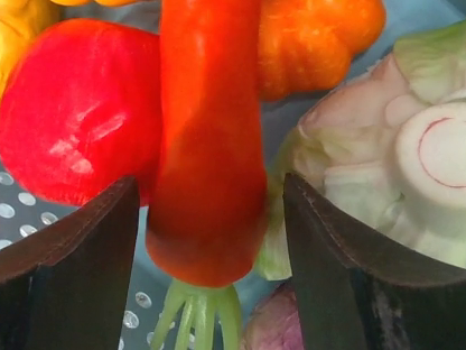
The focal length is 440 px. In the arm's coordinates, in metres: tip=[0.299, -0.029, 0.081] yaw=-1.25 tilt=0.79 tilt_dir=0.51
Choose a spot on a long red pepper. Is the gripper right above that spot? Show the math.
Long red pepper: pixel (206, 214)
Going straight down, the gripper lands at: (210, 186)
Error right in the picture ≈ 0.003 m
Error up in the picture ≈ -0.003 m
Picture right, in the arm's axes = (cos(yaw), sin(yaw)) = (cos(-1.25), sin(-1.25)) = (0.315, -0.949)
Picture up, in the arm's axes = (-sin(yaw), cos(yaw)) = (0.949, 0.315)
Move = error right × picture right + error up × picture up = 0.003 × (0.315, -0.949) + (-0.003) × (0.949, 0.315) = (-0.002, -0.004) m
New position = tip + move = (0.299, -0.029) + (-0.002, -0.004) = (0.297, -0.033) m
Distance to move = √((-0.002)² + (-0.004)²) = 0.004 m
Lined up (within 0.02 m)? 0.004 < 0.02, so yes
